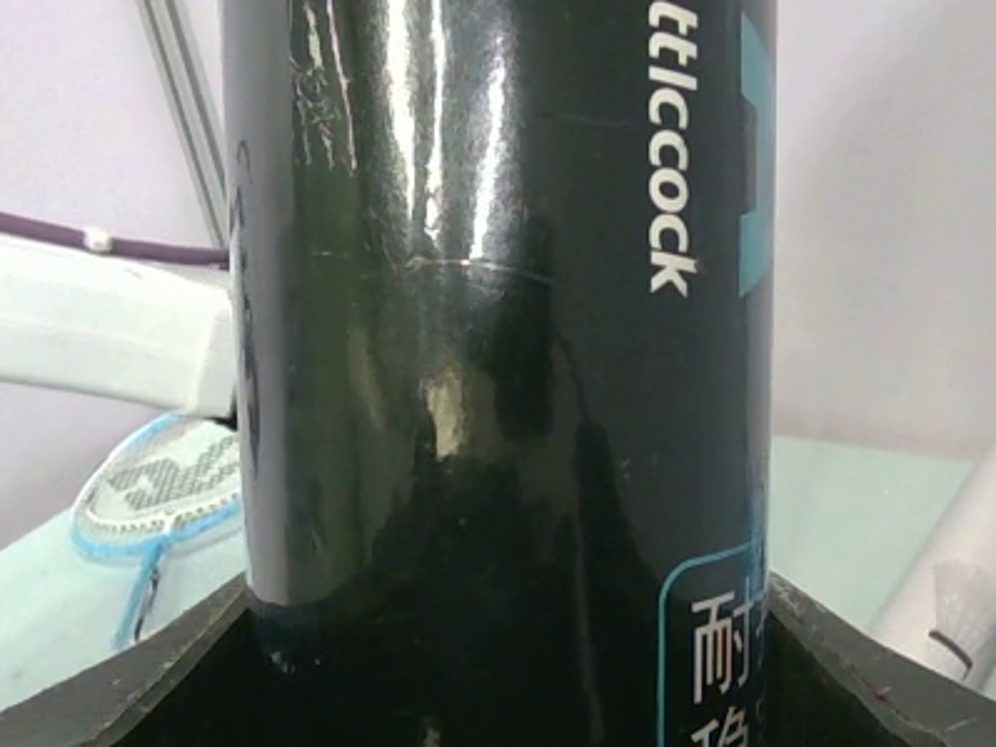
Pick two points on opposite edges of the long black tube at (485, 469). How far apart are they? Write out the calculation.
True size: about 5.6 cm
Endpoints: (245, 469), (765, 469)
Size in pixels = 765 - 245 = 520 px
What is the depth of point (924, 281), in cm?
67.8
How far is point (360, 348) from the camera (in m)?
0.092
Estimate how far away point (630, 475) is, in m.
0.094
